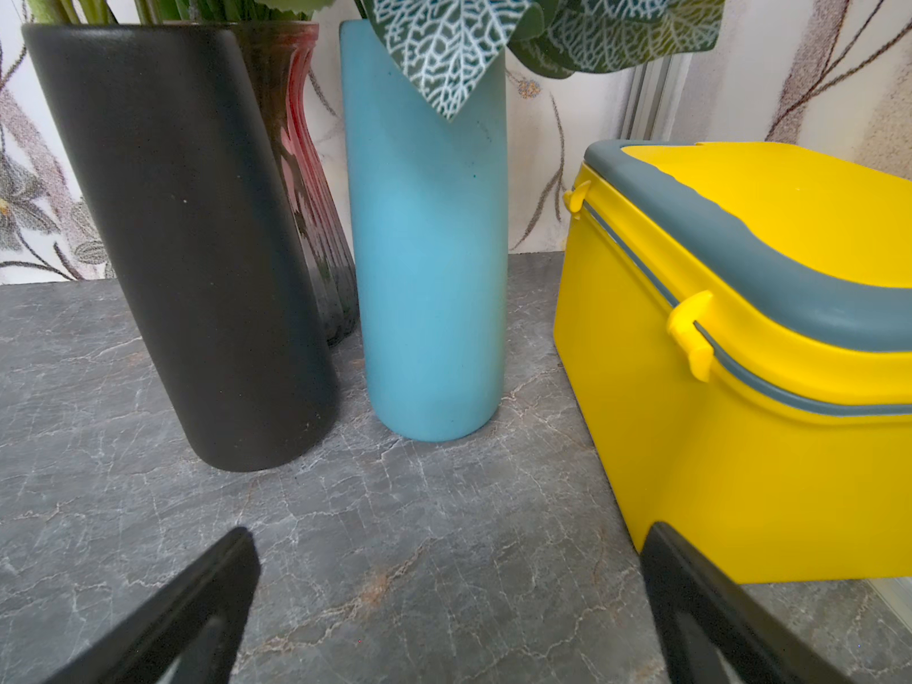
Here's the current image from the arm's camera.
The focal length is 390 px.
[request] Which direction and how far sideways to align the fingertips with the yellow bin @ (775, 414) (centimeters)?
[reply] 10.8 cm right
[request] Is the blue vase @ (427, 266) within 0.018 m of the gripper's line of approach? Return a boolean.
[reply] false
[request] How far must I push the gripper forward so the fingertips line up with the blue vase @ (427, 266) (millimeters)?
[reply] 123 mm
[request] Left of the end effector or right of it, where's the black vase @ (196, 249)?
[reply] left
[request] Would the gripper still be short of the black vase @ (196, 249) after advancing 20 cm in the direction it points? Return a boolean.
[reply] false
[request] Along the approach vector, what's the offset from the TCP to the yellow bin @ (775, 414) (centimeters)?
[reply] 4.0 cm
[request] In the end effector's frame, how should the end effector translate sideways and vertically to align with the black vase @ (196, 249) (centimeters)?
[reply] 11.3 cm left and 4.1 cm up
